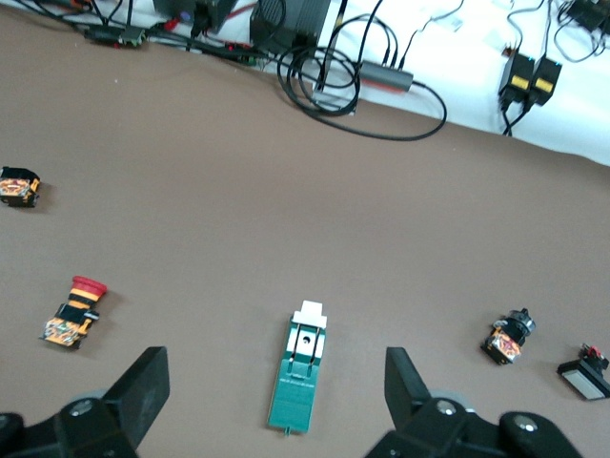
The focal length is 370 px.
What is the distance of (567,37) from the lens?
83.1 centimetres

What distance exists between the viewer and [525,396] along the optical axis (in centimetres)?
45.7

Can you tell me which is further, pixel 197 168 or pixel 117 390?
pixel 197 168

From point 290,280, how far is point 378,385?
0.168 metres

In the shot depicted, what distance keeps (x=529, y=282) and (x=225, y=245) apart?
1.424 feet

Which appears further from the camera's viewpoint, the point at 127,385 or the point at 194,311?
the point at 194,311

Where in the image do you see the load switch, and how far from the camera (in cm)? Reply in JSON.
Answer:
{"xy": [300, 370], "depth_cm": 40.4}

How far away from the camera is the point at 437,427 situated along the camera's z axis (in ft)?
0.317

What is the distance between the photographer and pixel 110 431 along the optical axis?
0.294ft

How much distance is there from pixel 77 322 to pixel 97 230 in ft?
0.417

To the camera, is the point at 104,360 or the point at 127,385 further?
the point at 104,360

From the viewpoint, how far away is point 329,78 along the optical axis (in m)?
0.645

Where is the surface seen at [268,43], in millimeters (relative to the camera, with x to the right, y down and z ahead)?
(-67, -323, 626)

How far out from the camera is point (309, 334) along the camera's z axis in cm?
40.8

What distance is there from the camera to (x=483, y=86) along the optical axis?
717mm

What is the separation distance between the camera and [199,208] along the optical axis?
1.669 ft

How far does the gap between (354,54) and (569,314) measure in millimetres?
562

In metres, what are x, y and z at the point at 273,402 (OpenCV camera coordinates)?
(-0.037, 0.179, 0.390)
